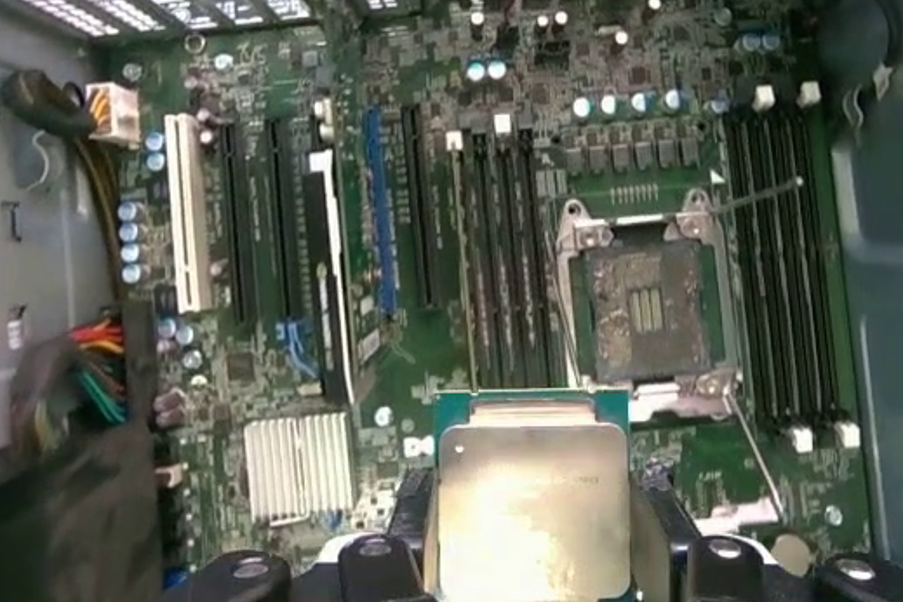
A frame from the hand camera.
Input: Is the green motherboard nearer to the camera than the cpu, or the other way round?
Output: Should be the cpu.
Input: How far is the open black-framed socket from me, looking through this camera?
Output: Around 30.4 centimeters.
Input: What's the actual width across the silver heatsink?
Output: 4.5 centimeters wide.
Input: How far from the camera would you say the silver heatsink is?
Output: Depth: 29.5 centimeters.
